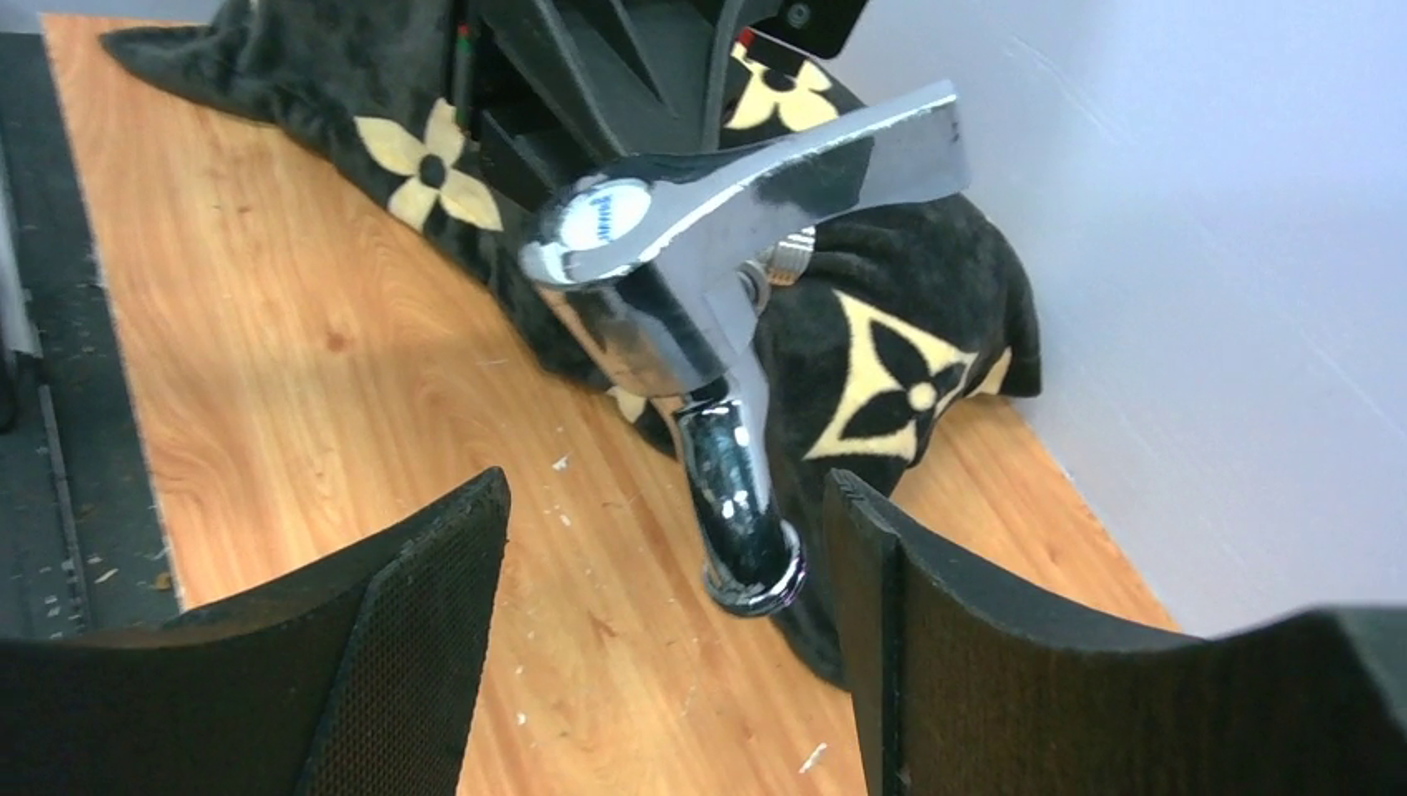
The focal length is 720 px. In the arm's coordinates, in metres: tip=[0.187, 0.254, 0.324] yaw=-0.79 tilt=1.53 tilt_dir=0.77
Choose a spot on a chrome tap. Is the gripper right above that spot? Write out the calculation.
Chrome tap: pixel (657, 256)
Spot straight below the gripper: (668, 487)
Error right in the image ~ -0.024 m
Error up in the image ~ 0.000 m
Image right, in the arm's axes = (cos(yaw), sin(yaw)) = (cos(-0.79), sin(-0.79)) = (0.704, -0.710)
Image up, in the arm's axes = (-sin(yaw), cos(yaw)) = (0.710, 0.704)
Move = error right * image right + error up * image up = -0.024 * (0.704, -0.710) + 0.000 * (0.710, 0.704) = (-0.017, 0.017) m
Target = tip + move = (0.187, 0.254) + (-0.017, 0.017) = (0.170, 0.271) m
Distance to move = sqrt((-0.017)**2 + 0.017**2) = 0.024 m
Lined up (within 0.02 m)? 0.024 >= 0.02, so no
